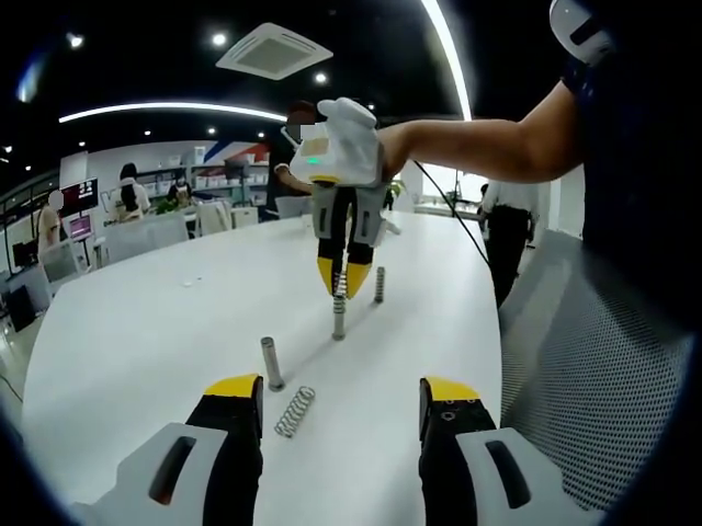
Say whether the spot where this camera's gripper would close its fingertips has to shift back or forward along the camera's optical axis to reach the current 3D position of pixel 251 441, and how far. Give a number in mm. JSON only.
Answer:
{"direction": "back", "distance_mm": 53}

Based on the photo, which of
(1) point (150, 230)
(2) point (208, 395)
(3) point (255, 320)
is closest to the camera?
(2) point (208, 395)

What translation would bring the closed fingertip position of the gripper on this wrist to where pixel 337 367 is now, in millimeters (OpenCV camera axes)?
(-14, 45, 120)

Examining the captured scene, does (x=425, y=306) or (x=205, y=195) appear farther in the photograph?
(x=205, y=195)

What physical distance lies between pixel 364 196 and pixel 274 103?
475.5 cm

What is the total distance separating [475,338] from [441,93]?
14.726 feet

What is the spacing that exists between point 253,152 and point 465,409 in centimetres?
558.9

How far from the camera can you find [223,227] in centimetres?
250.7

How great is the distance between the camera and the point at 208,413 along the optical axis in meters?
0.07

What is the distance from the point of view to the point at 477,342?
0.27 m

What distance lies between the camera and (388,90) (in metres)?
3.14

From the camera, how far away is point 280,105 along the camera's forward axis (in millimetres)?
3561

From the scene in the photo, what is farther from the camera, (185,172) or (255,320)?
(185,172)

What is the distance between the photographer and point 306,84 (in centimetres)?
298.8

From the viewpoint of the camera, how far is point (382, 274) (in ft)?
1.19

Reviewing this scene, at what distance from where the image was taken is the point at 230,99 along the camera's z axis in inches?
115.37

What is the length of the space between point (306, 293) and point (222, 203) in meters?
2.63

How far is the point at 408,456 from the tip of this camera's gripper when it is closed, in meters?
0.10

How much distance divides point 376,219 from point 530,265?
283 mm

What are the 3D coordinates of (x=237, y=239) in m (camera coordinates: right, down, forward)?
(-0.450, -0.135, 0.876)

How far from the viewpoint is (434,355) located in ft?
0.82

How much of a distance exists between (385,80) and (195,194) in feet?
13.59

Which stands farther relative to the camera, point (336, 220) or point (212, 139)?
point (212, 139)

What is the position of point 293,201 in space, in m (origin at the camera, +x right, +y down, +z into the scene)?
(-0.345, -0.463, 1.431)

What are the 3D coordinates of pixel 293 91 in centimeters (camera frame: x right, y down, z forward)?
(-95.5, -325.3, 314.9)

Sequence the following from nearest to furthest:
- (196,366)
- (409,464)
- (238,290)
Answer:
(409,464)
(196,366)
(238,290)

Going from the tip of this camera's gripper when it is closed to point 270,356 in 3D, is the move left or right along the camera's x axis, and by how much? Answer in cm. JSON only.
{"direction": "left", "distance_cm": 6.9}
